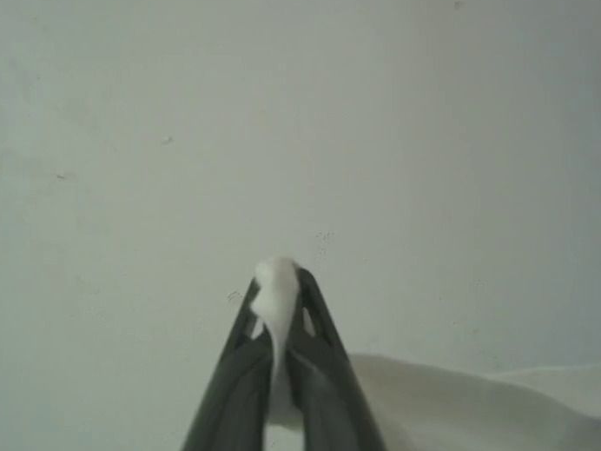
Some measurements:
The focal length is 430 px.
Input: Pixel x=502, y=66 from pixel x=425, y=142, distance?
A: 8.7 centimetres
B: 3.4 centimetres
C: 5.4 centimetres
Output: A: 8.7 centimetres
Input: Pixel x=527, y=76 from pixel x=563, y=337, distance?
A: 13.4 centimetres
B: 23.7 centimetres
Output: B: 23.7 centimetres
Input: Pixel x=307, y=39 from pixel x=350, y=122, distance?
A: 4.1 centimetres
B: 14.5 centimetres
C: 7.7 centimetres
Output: C: 7.7 centimetres
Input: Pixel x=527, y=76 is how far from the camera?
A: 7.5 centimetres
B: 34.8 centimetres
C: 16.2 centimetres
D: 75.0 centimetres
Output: B: 34.8 centimetres
